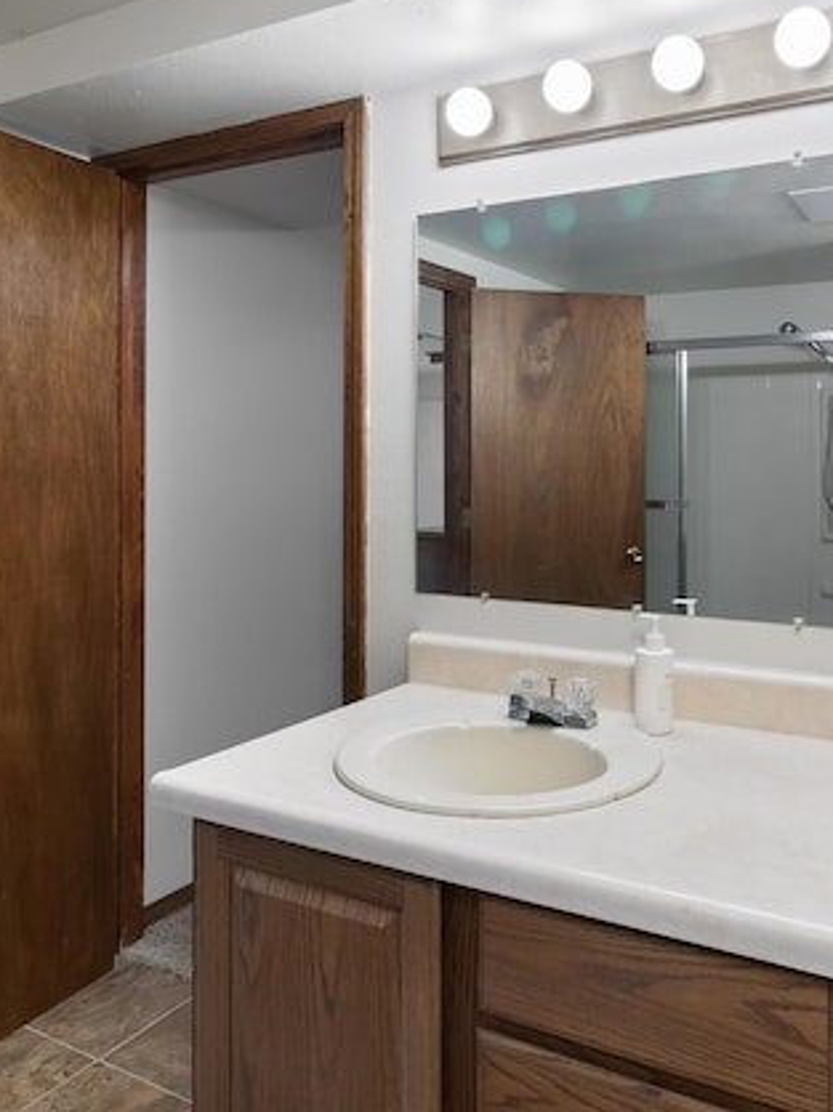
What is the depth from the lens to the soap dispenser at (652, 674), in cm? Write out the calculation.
Opposite edges: (653, 613), (653, 736)
Real size across the line of sight ≈ 19.4 cm
Size in pixels = 736 - 613 = 123 px
Focal length ≈ 900 px
Depth = focal length * real size / size in pixels = 900 * 19.4 / 123 = 142.0 cm
